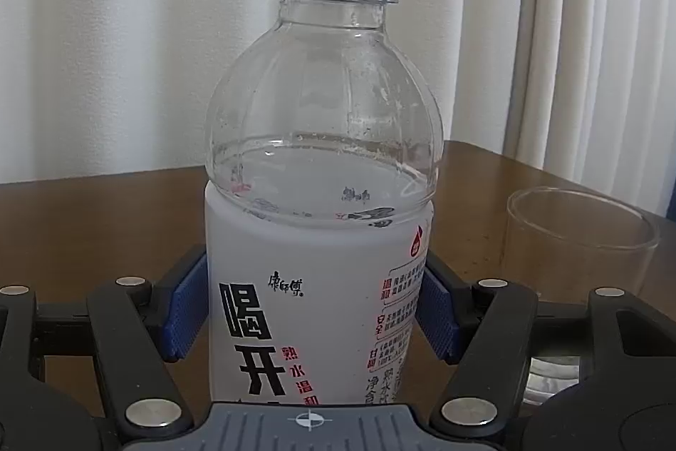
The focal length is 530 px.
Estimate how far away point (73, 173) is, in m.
0.501
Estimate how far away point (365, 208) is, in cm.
10.8
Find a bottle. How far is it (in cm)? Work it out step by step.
Location: (324, 125)
Opposite edges: (208, 172), (438, 177)
Span in pixels = √((438 − 208)² + (177 − 172)²) = 230 px
Real span ≈ 5.2 cm
Depth = focal length × real span ÷ span in pixels = 530 × 5.2 ÷ 230 = 12.0 cm
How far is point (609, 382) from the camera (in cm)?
6.6
